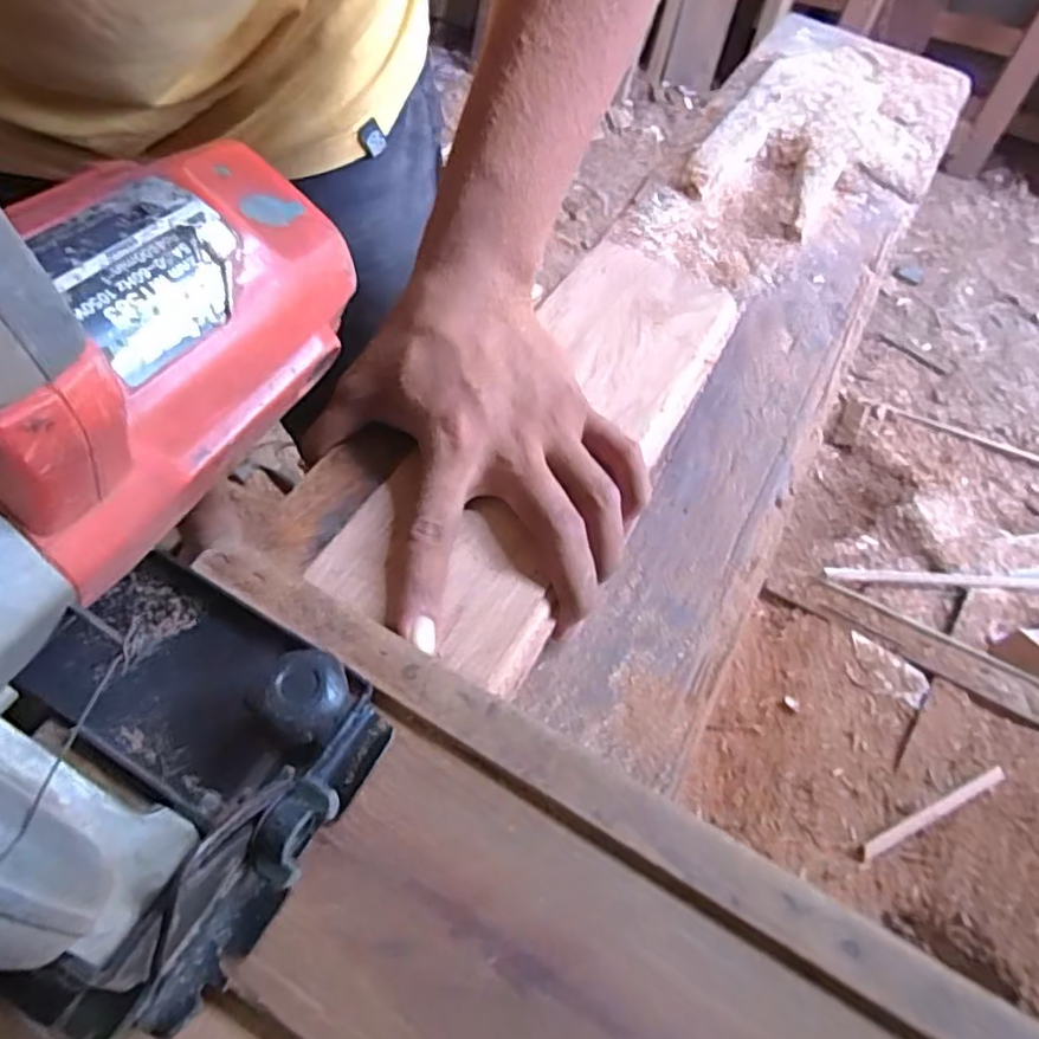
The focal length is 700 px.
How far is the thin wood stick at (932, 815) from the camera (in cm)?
71.1
